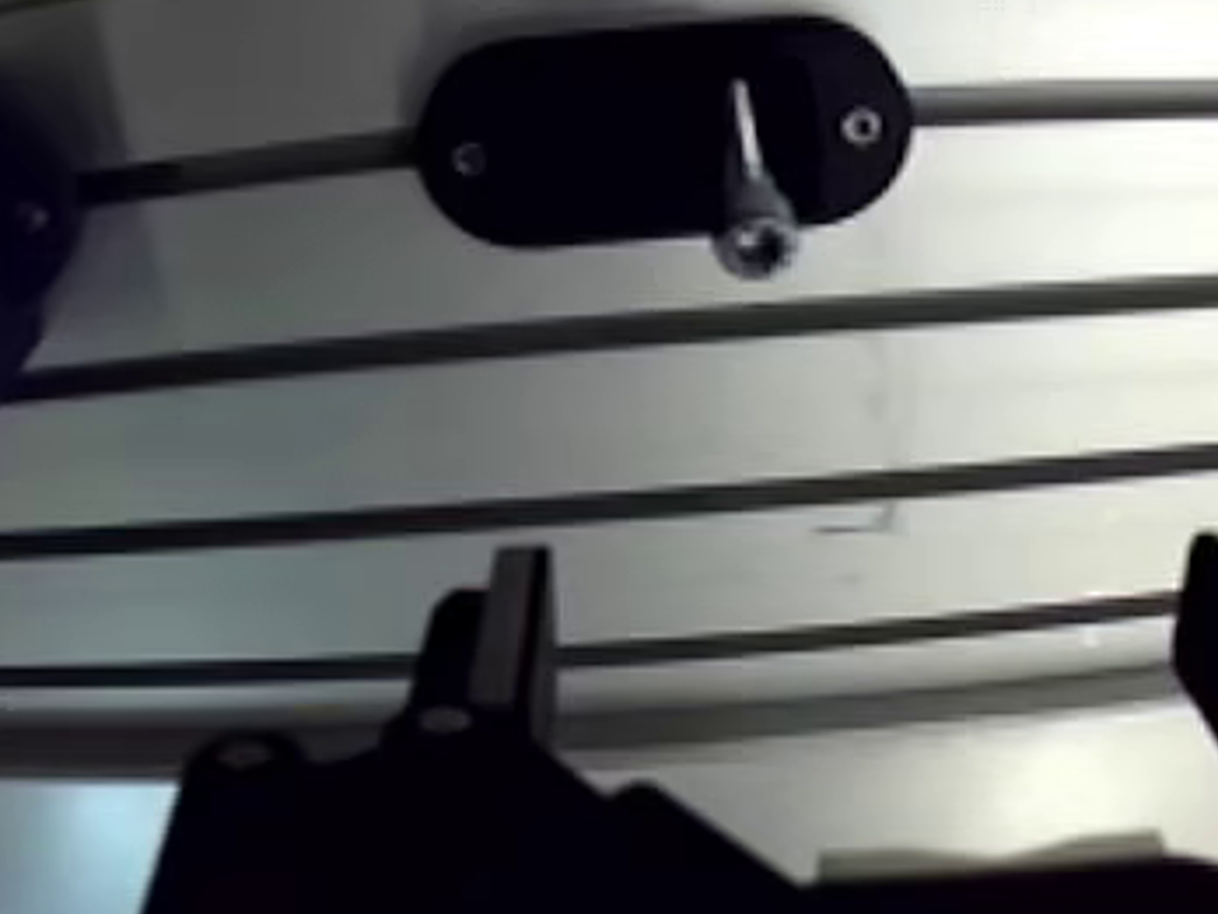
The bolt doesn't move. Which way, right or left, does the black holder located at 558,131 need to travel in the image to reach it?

right

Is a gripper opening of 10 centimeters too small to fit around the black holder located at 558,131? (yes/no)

No

